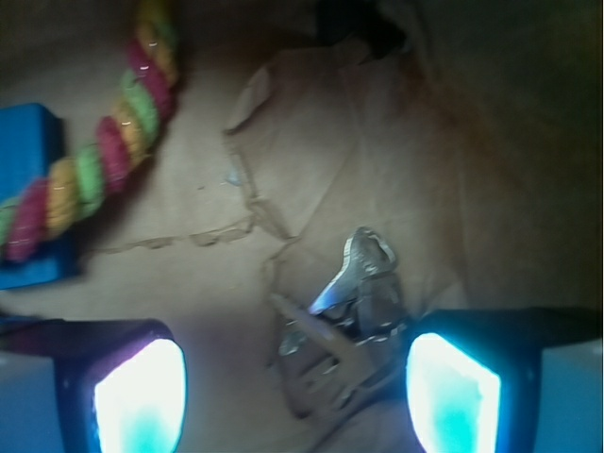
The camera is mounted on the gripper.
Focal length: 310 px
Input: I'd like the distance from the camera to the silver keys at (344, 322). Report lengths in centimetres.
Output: approximately 12.2 cm
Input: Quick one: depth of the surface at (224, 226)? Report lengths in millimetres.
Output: approximately 123 mm
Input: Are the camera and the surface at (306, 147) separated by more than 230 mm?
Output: nope
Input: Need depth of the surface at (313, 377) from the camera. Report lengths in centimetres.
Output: approximately 12.6 cm
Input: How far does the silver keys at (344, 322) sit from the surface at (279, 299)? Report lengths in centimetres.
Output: approximately 2.7 cm
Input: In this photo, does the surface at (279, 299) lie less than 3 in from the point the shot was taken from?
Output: nope
